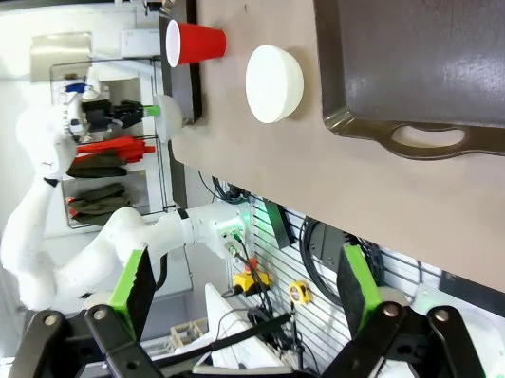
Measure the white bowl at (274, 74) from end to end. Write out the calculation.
Actual size ≈ 10.4 cm
Endpoints: (274, 46), (274, 121)
Size in the image = 121 - 46 = 75 px
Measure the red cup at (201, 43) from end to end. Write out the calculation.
Actual size ≈ 12.5 cm
Endpoints: (166, 43), (226, 43)
Size in the image = 226 - 166 = 60 px
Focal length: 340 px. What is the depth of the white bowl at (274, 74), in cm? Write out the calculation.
Depth = focal length × actual size / size in the image = 340 × 10.4 / 75 = 47.1 cm
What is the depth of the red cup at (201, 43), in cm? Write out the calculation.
Depth = focal length × actual size / size in the image = 340 × 12.5 / 60 = 70.8 cm
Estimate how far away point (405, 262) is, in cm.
52.2
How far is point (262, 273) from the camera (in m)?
0.982
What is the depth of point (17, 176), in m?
3.592
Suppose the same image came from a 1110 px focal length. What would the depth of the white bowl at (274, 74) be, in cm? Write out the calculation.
Depth = focal length × actual size / size in the image = 1110 × 10.4 / 75 = 153.9 cm
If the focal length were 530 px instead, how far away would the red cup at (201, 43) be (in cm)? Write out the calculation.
Depth = focal length × actual size / size in the image = 530 × 12.5 / 60 = 110.4 cm
